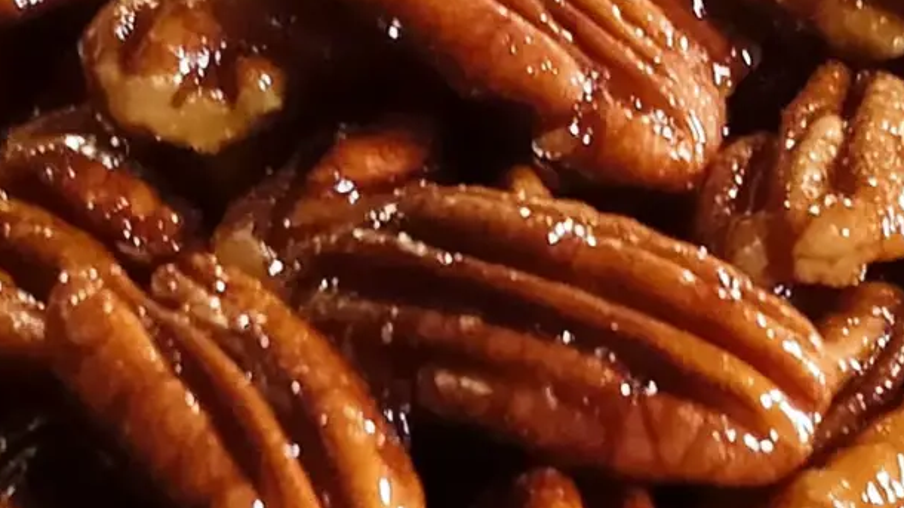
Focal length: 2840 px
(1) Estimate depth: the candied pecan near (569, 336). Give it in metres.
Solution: Approximately 0.160 metres.
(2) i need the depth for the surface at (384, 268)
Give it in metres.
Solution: Roughly 0.161 metres.
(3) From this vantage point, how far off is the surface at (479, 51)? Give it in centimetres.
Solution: 16.7 centimetres.
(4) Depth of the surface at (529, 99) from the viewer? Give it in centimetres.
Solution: About 16.7 centimetres from the camera.
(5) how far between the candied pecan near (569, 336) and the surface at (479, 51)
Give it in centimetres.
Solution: Looks like 1.9 centimetres.
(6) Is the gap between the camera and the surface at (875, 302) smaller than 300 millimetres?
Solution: yes
